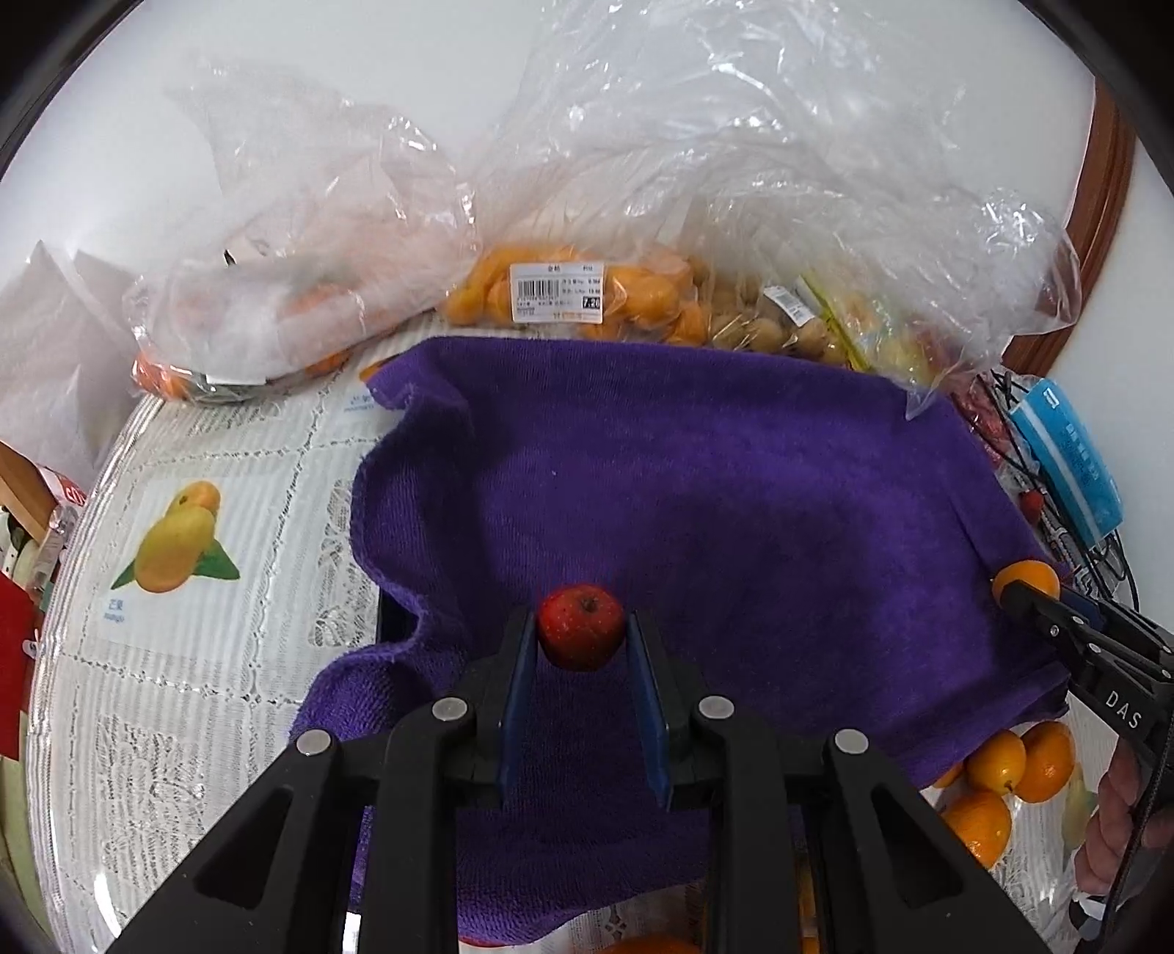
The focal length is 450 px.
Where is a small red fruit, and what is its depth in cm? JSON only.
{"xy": [582, 624], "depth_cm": 11.8}
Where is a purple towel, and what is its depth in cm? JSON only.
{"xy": [734, 478], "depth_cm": 20.4}
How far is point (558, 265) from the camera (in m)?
0.23
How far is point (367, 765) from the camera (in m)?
0.06
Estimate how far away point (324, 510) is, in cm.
17.1
